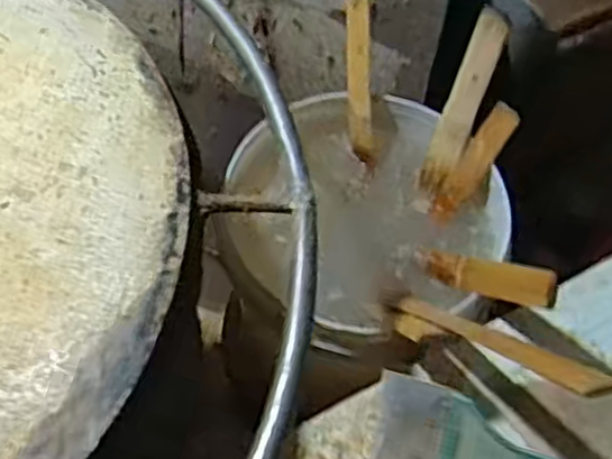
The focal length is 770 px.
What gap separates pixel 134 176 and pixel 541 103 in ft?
2.713

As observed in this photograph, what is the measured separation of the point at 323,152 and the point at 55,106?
34.5 centimetres

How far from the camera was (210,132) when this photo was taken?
110.9 centimetres

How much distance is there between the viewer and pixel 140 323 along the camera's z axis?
507 millimetres

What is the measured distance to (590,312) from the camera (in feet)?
2.470

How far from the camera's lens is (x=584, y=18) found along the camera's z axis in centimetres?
122.1

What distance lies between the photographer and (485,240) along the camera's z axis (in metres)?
0.814

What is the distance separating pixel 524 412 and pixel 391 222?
9.37 inches

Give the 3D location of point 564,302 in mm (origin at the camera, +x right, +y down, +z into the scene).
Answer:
(237, 67, 762)

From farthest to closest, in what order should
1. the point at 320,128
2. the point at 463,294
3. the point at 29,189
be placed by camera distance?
the point at 320,128 > the point at 463,294 > the point at 29,189

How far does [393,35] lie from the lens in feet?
3.069

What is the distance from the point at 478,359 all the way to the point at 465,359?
1.1cm

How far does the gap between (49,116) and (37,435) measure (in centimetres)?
25.9

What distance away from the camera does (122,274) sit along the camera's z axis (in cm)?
52.4

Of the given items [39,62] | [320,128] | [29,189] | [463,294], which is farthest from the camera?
[320,128]

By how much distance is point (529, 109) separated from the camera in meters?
1.217

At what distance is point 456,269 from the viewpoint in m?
0.770

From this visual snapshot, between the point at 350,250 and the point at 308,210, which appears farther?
the point at 350,250

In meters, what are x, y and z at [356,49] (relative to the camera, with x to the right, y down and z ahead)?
(0.051, -0.191, 0.826)

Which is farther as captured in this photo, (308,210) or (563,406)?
(563,406)

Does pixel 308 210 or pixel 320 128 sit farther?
pixel 320 128

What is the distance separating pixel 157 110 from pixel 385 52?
0.425 m

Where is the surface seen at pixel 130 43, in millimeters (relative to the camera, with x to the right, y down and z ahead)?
(-151, -161, 646)
